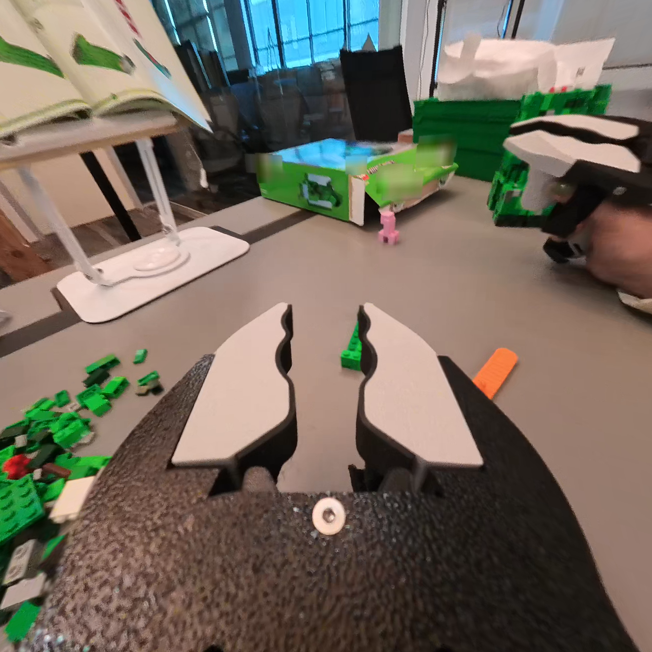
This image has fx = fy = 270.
<question>Report the depth value at the spot at pixel (170, 335).</question>
<answer>~27.7 cm.</answer>
<question>Report the depth value at the spot at pixel (594, 187).</question>
<answer>~21.6 cm.</answer>
<question>Report the depth value at the spot at pixel (610, 403).</question>
<answer>~18.5 cm.</answer>
<question>Report the depth value at the spot at pixel (422, 35).</question>
<answer>~321.7 cm.</answer>
<question>Report the depth value at the spot at pixel (16, 342).</question>
<answer>~28.9 cm.</answer>
<question>Report the depth value at the spot at pixel (56, 563).</question>
<answer>~13.6 cm.</answer>
<question>please estimate depth for the spot at pixel (453, 333)</question>
<answer>~24.6 cm.</answer>
<question>how far apart the spot at pixel (422, 35) and the spot at pixel (170, 335)</question>
<answer>~469.9 cm.</answer>
